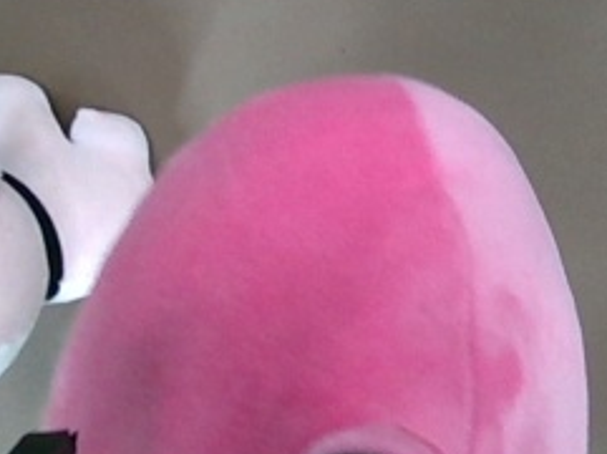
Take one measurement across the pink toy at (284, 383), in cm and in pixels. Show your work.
True span ≈ 11.9 cm
Edge pixels: (56, 383), (583, 383)
Apparent span = 583 - 56 = 527 px
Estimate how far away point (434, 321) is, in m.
0.20
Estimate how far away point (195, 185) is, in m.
0.23
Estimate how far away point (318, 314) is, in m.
0.20
